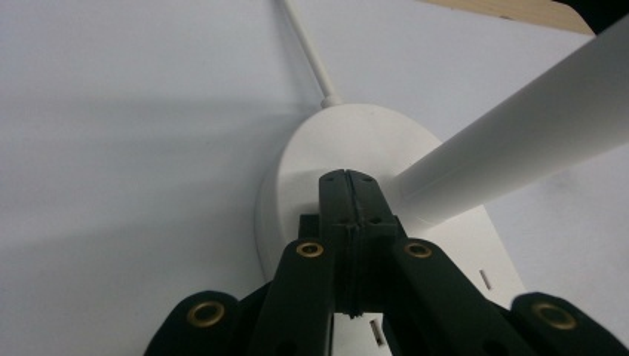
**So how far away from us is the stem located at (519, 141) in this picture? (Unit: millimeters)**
75 millimeters.

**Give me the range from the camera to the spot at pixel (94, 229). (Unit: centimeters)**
11.1 centimeters.

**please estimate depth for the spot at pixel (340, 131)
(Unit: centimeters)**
13.1 centimeters.

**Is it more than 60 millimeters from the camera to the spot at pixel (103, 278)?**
Yes.

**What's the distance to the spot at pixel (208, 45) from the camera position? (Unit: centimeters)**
16.2 centimeters.

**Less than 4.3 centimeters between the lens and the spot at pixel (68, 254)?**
No.

